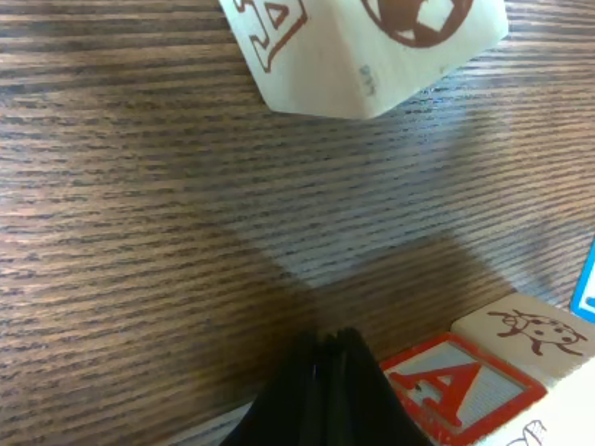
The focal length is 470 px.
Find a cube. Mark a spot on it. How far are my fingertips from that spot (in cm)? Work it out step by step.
Where the fingertips would meet: pixel (323, 353), depth ≈ 9.5 cm
Cube: pixel (364, 3), depth ≈ 5.5 cm
Forward = object depth − fingertip depth = 5.5 − 9.5 = -4.0 cm
Right of the fingertips ≈ 0.5 cm
Down from the fingertips ≈ -5.5 cm
Straight-line distance = √(forward² + right² + down²) = √((-4.0)² + 0.5² + (-5.5)²) = 6.8 cm
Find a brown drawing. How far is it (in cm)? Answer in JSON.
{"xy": [547, 330], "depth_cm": 11.7}
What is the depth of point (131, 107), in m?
0.07
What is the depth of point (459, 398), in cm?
9.7
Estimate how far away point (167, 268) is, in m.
0.08
